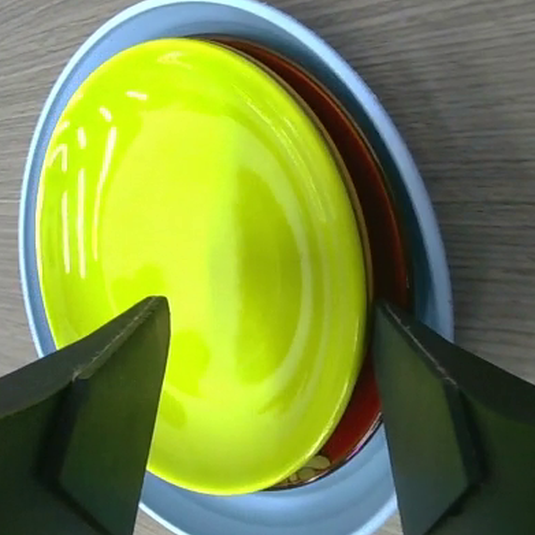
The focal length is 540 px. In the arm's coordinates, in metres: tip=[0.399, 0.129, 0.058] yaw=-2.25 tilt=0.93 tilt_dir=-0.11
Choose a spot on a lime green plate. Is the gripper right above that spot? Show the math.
Lime green plate: at (190, 189)
Going straight down, the gripper lands at: (277, 308)
Gap right in the image ≈ -0.033 m
Gap up in the image ≈ 0.033 m
Image right, in the arm's axes = (cos(yaw), sin(yaw)) = (cos(-2.25), sin(-2.25)) = (-0.628, -0.778)
Image up, in the arm's axes = (-sin(yaw), cos(yaw)) = (0.778, -0.628)
Move = gap right × image right + gap up × image up = -0.033 × (-0.628, -0.778) + 0.033 × (0.778, -0.628) = (0.046, 0.005) m
New position = tip + move = (0.399, 0.129) + (0.046, 0.005) = (0.445, 0.134) m
Distance to move = √(0.046² + 0.005²) = 0.046 m
Lined up (within 0.02 m)? 0.046 ≥ 0.02, so no
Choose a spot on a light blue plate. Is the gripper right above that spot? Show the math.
Light blue plate: at (304, 524)
Going straight down, the gripper lands at: (277, 308)
Gap right in the image ≈ -0.002 m
Gap up in the image ≈ -0.080 m
Image right, in the arm's axes = (cos(yaw), sin(yaw)) = (cos(-2.25), sin(-2.25)) = (-0.628, -0.778)
Image up, in the arm's axes = (-sin(yaw), cos(yaw)) = (0.778, -0.628)
Move = gap right × image right + gap up × image up = -0.002 × (-0.628, -0.778) + (-0.080) × (0.778, -0.628) = (-0.061, 0.052) m
New position = tip + move = (0.399, 0.129) + (-0.061, 0.052) = (0.338, 0.181) m
Distance to move = √((-0.061)² + 0.052²) = 0.080 m
Lined up (within 0.02 m)? 0.080 ≥ 0.02, so no
